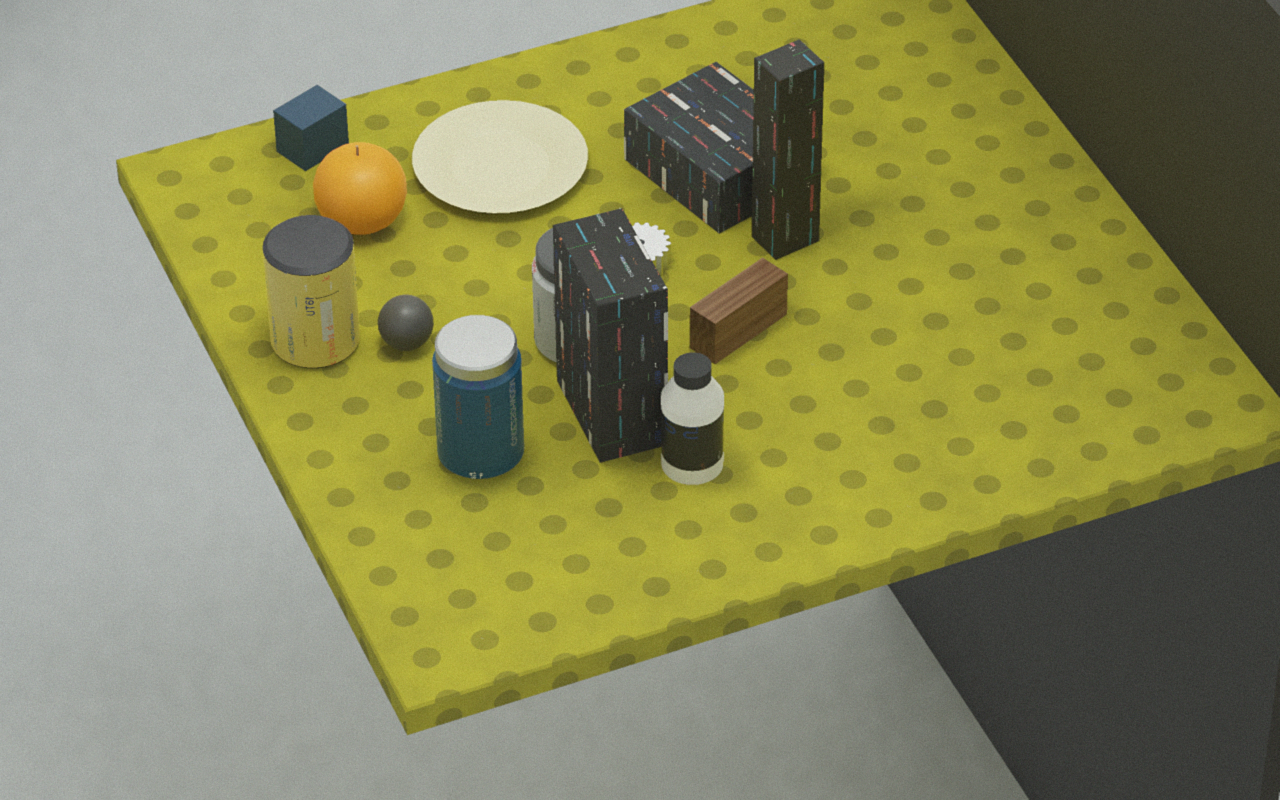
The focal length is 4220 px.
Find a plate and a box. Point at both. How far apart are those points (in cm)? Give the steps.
Plate: at (499, 156), depth ≈ 367.2 cm
Box: at (610, 333), depth ≈ 330.4 cm
Difference across the image ≈ 18.8 cm
Depth difference = 367.2 − 330.4 = 36.8 cm
Distance = √(difference across the image² + depth difference²) = √(18.8² + 36.8²) = 41.3 cm
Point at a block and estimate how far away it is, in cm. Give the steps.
Location: (738, 310)
Edges: (690, 344), (787, 276)
Span in the image = √((787 − 690)² + (344 − 276)²) = 118 px
Physical span ≈ 9.9 cm
Distance from the camera = focal length × physical span ÷ span in the image = 4220 × 9.9 ÷ 118 = 354.1 cm
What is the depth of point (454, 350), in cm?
331.2
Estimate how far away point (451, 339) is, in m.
3.322
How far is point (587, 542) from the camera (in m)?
3.329
